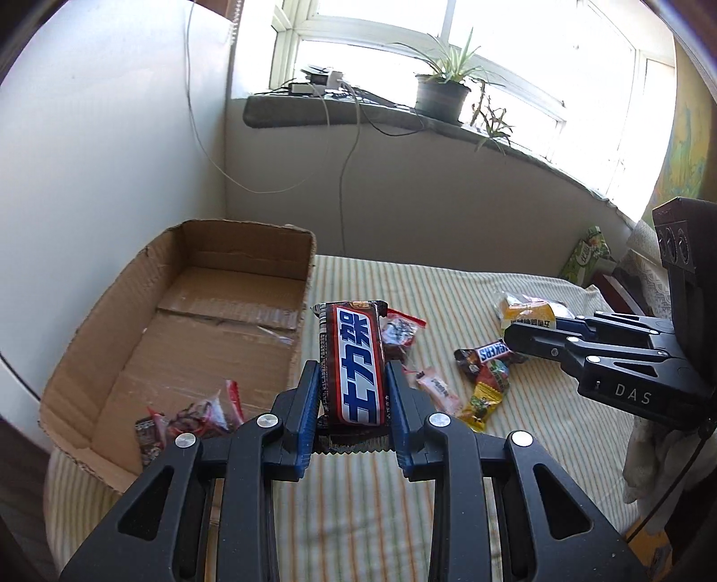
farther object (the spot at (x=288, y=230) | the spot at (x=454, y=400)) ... The spot at (x=288, y=230)
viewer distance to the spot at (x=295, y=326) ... 25 cm
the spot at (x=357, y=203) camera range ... 64 cm
